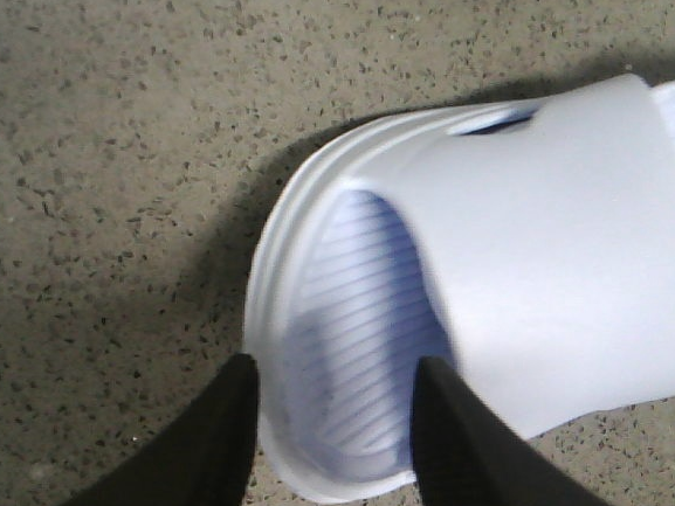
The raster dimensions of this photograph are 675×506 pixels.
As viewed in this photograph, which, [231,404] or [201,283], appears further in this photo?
[201,283]

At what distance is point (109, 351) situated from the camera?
156mm

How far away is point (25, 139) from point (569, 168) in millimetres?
141

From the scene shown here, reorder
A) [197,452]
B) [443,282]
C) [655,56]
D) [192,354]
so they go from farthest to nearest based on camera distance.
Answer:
[655,56] → [192,354] → [443,282] → [197,452]

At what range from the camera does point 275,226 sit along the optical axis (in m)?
0.144

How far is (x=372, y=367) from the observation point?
14.5 centimetres

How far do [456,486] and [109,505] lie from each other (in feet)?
0.161

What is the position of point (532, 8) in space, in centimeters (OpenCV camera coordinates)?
(7.2, -9.0, 21.0)

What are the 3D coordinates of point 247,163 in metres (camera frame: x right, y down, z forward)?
(-0.027, -0.027, 0.170)

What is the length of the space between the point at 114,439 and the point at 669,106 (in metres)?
0.186

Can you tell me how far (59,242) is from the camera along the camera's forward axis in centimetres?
15.2

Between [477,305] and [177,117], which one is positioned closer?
[477,305]

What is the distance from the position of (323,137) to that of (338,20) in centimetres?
3.8

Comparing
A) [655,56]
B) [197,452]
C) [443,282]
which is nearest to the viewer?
[197,452]

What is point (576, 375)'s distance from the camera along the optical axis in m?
0.146

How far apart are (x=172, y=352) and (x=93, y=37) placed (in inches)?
3.48

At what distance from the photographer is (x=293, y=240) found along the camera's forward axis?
13.9 cm

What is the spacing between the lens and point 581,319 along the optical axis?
0.145m

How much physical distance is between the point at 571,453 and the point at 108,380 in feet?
0.520

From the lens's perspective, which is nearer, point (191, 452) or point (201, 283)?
point (191, 452)

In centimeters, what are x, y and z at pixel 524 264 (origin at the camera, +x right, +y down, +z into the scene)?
(4.6, 0.3, 14.2)

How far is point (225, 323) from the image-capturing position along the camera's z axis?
16.7 centimetres

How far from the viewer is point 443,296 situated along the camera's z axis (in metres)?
0.137
